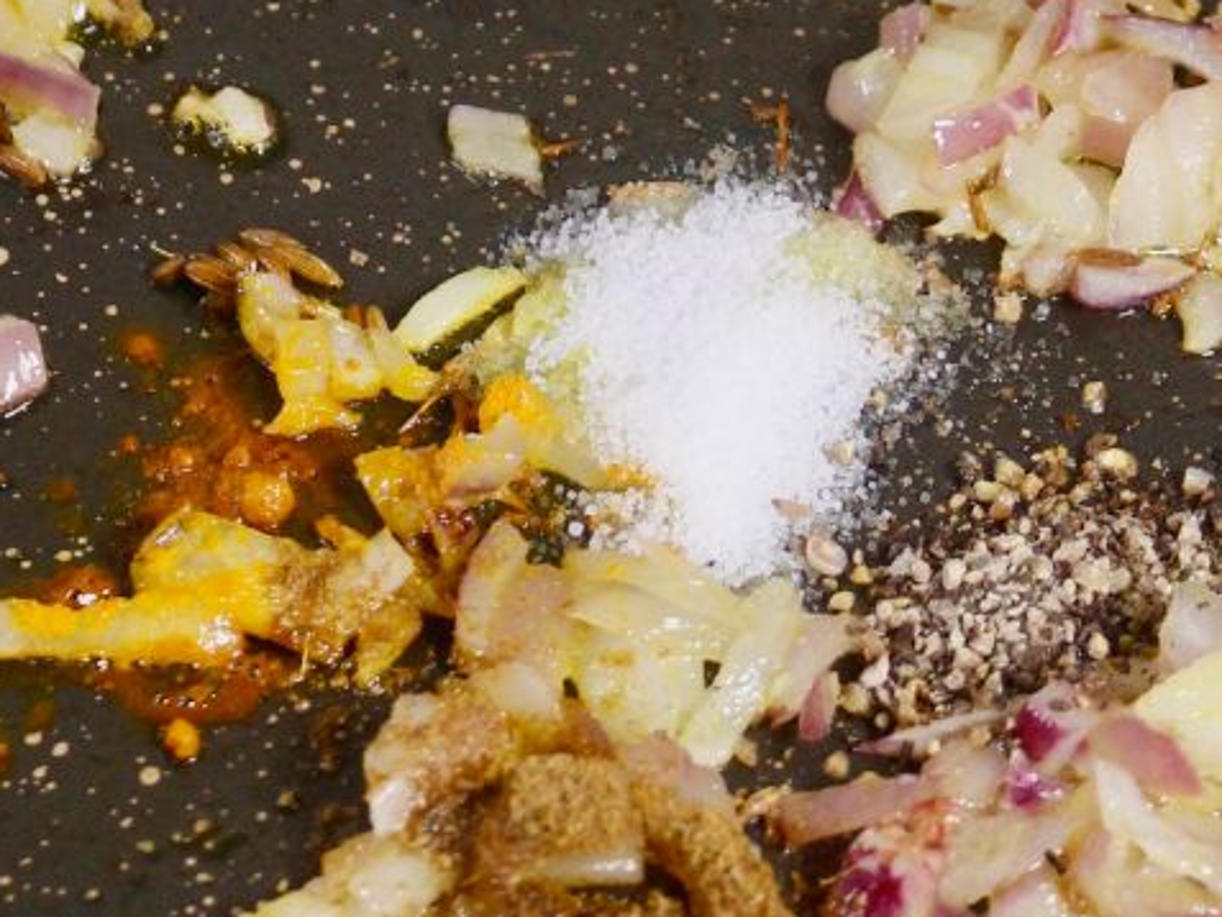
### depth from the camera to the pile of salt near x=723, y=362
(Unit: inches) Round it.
The pile of salt near x=723, y=362 sits about 18 in away.

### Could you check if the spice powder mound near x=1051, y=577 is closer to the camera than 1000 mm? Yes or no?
yes

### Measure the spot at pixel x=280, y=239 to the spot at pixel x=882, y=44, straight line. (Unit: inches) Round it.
Best guess: 2 in.

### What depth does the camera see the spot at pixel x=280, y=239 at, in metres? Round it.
Estimated at 0.45 m.

